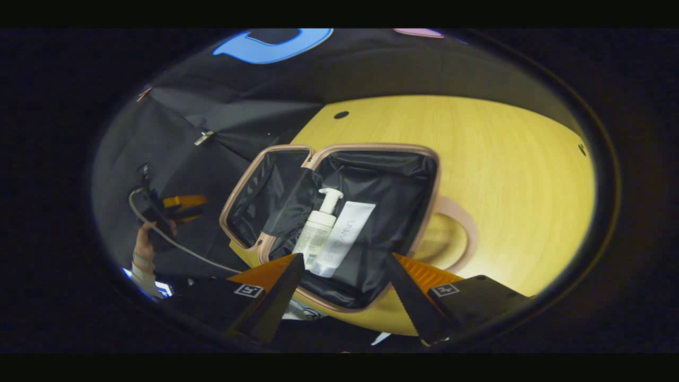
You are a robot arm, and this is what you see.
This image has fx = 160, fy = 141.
white pump bottle in frame	true
